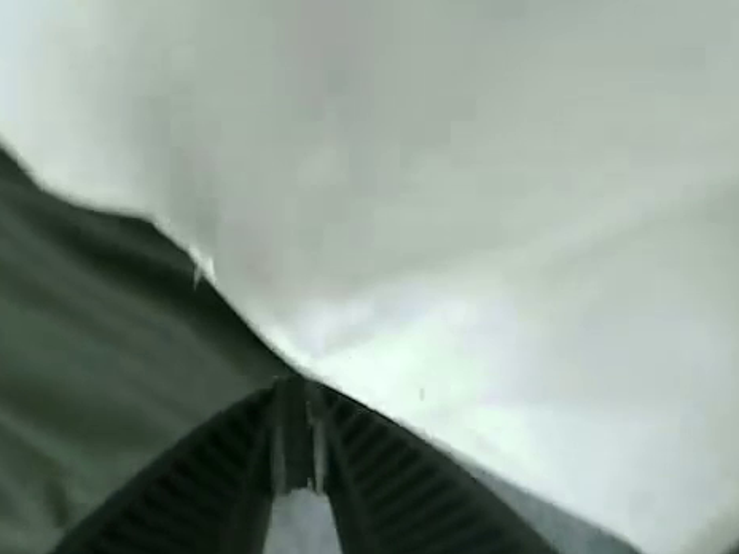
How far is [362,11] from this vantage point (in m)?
0.136

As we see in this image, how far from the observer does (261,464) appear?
111 millimetres

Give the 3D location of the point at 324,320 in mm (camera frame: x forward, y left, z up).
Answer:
(146, 9, -9)

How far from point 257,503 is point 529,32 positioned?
0.324ft

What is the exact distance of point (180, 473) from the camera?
0.104 metres

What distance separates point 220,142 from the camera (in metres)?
0.137

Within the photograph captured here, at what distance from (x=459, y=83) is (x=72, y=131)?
7.6cm

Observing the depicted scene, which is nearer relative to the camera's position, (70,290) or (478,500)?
(478,500)

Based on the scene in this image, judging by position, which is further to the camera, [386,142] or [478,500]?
[386,142]

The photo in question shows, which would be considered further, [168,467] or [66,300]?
[66,300]

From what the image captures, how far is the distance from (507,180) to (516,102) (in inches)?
0.61

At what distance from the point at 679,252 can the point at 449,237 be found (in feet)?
0.157

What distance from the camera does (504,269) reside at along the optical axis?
0.147 m

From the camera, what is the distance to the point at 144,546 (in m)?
0.089

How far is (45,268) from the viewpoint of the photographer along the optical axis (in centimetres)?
15.1

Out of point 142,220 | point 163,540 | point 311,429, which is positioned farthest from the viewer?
point 142,220

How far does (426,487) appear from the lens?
0.102 metres

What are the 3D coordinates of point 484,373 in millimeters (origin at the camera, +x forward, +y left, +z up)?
(154, -24, -20)

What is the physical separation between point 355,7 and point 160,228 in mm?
57

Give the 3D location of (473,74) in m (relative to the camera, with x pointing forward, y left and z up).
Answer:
(0.141, -0.020, 0.040)

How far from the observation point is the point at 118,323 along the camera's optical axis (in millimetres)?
156

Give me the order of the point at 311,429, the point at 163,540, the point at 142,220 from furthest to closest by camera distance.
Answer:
the point at 142,220 → the point at 311,429 → the point at 163,540

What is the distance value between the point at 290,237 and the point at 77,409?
0.066m
